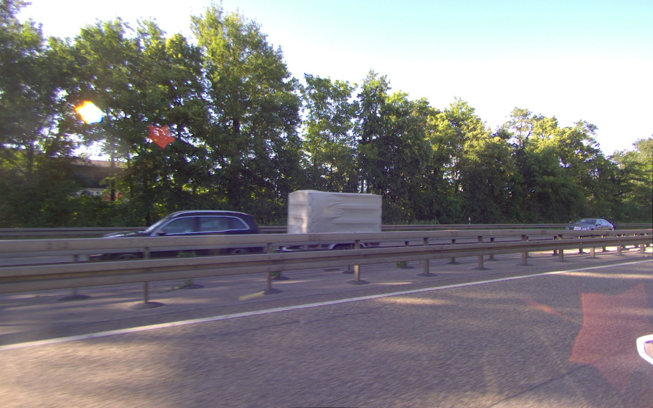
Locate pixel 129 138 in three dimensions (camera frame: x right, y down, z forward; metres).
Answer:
(-10.06, -3.29, 16.88)

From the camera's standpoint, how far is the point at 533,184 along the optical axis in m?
35.8

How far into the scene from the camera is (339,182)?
26779 millimetres

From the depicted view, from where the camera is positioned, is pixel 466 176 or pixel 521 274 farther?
pixel 466 176

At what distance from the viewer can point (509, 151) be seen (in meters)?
38.3

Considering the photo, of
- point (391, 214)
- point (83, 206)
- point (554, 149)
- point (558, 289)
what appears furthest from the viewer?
point (554, 149)

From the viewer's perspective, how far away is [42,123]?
18.0 metres

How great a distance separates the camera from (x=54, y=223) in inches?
682

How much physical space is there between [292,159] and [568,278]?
18.3 metres

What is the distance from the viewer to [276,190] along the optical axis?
77.6 ft

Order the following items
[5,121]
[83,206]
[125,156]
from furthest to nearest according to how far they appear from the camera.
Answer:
[125,156], [83,206], [5,121]

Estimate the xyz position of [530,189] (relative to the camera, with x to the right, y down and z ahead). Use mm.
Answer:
(23699, -1856, 39365)

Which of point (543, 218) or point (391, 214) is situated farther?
point (543, 218)

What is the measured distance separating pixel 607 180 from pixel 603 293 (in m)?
45.0

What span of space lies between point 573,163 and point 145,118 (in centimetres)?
4529

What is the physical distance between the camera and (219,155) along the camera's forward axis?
20.4 meters

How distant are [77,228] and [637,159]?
238 ft

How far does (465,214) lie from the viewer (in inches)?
1358

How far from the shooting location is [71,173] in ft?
62.2

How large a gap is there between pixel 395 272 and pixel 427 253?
1029 mm

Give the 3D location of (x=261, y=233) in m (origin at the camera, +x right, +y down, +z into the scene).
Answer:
(-1.24, 0.46, 6.09)

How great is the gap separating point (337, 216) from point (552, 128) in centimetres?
3971

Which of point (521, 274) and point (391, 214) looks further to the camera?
point (391, 214)
